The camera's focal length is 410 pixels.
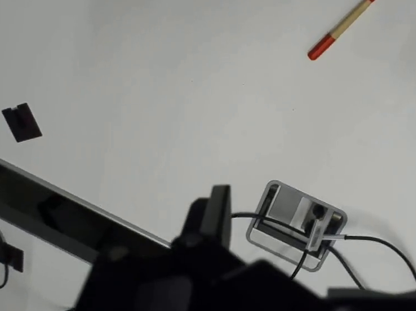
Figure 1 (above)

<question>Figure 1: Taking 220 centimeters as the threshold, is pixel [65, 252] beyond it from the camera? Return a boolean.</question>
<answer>false</answer>
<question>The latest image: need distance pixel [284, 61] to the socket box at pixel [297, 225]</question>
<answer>Approximately 32.2 centimeters.</answer>
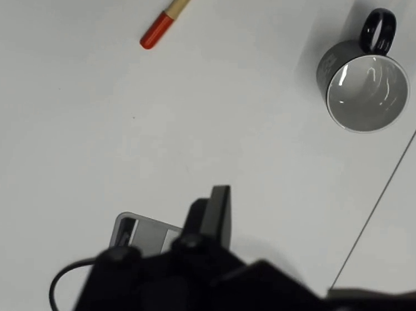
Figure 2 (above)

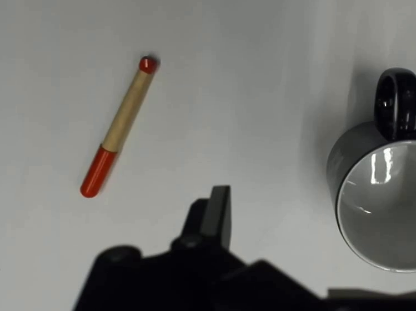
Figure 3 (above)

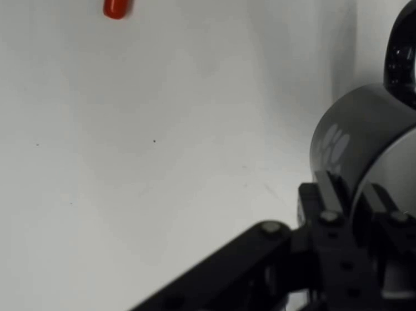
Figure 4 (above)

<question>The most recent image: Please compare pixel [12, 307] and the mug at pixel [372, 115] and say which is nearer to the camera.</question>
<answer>The mug at pixel [372, 115] is nearer.</answer>
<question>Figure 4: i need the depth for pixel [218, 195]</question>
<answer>The camera is 34.1 centimeters from pixel [218, 195].</answer>
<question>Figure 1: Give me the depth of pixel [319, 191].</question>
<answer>The camera is 74.4 centimeters from pixel [319, 191].</answer>
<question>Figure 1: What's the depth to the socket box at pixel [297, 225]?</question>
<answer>It's 79.0 centimeters away.</answer>
